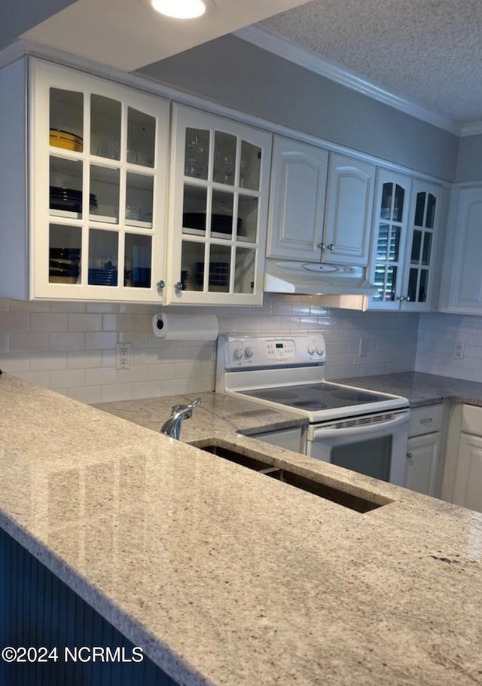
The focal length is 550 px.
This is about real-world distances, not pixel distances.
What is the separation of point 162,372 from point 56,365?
0.51m

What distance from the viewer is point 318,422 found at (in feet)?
7.75

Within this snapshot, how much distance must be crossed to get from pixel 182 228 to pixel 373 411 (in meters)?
1.28

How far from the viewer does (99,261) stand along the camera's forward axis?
1.92 metres

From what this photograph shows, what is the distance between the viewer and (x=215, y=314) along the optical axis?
271 centimetres

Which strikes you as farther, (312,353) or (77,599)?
(312,353)

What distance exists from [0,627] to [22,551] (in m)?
0.26

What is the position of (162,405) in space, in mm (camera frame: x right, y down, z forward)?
(-347, 274, 2410)

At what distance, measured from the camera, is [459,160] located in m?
3.40

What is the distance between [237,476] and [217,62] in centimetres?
169

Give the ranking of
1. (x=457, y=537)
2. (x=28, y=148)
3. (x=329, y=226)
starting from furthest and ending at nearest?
(x=329, y=226), (x=28, y=148), (x=457, y=537)

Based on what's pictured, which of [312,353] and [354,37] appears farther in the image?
[312,353]

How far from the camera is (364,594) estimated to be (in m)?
0.75

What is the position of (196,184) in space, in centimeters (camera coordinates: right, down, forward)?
(-17, -63, 216)

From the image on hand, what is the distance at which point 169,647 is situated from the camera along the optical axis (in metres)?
0.61

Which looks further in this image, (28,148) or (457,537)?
(28,148)

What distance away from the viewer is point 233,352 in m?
2.70

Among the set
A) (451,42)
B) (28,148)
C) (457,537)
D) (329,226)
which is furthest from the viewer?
(329,226)

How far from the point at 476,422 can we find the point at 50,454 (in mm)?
2593

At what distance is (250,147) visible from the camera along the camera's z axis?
7.66 feet

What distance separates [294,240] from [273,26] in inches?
34.5

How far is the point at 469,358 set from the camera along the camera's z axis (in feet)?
11.9

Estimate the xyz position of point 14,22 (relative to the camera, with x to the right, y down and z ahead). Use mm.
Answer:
(-686, -972, 1656)
